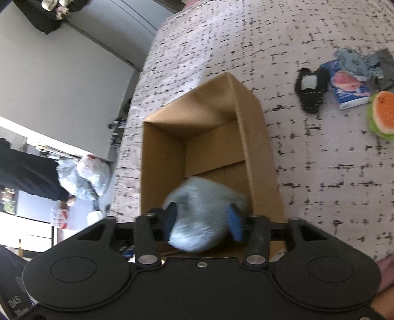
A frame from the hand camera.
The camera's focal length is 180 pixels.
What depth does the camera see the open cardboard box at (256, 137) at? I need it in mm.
Roughly 182 mm from the viewpoint.
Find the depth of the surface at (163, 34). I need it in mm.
Estimated at 525 mm.
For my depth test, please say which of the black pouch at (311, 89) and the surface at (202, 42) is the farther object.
The surface at (202, 42) lies farther out.
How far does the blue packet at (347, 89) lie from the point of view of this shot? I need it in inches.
6 in from the camera.
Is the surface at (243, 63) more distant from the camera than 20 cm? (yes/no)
yes
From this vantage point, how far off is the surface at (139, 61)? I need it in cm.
Approximately 146 cm.
